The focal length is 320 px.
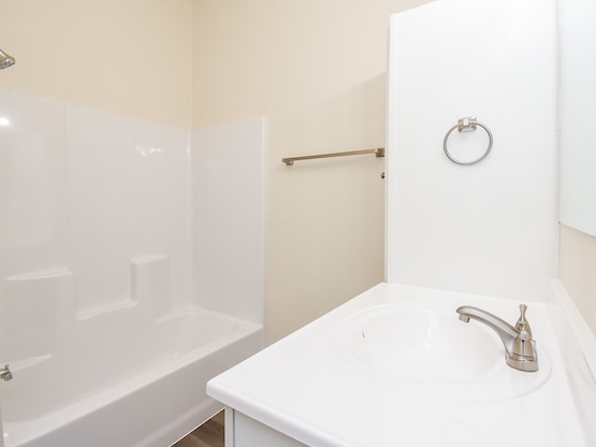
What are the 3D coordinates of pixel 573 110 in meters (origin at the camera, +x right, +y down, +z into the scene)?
(0.66, -0.27, 0.76)

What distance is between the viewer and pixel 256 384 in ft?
1.73

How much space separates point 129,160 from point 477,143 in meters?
1.82

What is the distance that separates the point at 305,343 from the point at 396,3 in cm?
151

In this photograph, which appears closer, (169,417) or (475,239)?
(475,239)

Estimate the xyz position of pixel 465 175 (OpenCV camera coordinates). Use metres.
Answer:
(0.55, -0.16, 1.04)

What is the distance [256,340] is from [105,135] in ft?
4.78

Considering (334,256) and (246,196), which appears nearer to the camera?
(334,256)

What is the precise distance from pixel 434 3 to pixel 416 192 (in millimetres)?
644

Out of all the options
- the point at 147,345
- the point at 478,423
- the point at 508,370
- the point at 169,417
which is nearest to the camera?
the point at 478,423

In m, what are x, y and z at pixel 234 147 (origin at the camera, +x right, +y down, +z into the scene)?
(-0.40, -0.48, 2.00)

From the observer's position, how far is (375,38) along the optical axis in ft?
4.90

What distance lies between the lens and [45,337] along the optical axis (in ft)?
5.10

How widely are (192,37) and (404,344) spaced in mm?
2383

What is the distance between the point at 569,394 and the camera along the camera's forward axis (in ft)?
1.60

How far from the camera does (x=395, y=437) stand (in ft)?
1.33

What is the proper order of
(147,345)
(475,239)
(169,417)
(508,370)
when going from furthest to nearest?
(147,345) → (169,417) → (475,239) → (508,370)

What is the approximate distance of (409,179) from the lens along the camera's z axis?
3.73 feet

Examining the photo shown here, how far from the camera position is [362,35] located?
1.53 m

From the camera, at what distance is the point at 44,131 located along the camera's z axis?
1556 mm

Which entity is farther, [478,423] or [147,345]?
[147,345]

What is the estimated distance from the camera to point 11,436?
0.98 m

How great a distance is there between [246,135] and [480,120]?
51.4 inches
